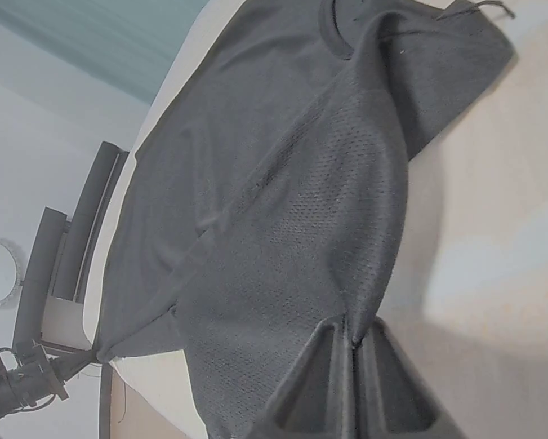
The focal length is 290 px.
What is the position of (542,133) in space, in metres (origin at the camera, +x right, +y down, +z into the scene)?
(0.079, -0.023, 0.060)

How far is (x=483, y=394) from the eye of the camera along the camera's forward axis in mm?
61

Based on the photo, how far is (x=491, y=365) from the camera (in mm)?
61

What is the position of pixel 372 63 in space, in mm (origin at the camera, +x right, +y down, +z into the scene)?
(35, -58, 95)

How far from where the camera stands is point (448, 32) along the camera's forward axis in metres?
0.08

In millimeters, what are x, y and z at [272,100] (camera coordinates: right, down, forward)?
(-4, -86, 204)

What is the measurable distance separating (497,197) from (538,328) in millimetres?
39

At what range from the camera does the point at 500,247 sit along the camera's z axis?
66mm

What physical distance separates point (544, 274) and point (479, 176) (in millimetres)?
36

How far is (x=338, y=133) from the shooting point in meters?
0.10

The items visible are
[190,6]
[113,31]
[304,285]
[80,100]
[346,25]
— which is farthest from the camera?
[80,100]

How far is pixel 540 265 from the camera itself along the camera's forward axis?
56 millimetres

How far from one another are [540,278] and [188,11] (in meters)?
2.08

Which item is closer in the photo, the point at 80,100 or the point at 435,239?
the point at 435,239

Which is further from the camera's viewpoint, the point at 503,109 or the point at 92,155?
the point at 92,155

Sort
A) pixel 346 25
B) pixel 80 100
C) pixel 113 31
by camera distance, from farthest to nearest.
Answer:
pixel 80 100
pixel 113 31
pixel 346 25

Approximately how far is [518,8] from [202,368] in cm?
22.1

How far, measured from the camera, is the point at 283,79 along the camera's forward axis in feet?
0.66

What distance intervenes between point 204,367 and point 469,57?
0.605 ft

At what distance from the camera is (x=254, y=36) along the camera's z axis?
27.5cm

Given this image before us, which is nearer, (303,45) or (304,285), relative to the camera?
(304,285)

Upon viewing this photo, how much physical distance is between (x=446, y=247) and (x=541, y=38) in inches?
3.30

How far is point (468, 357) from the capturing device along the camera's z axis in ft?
0.22
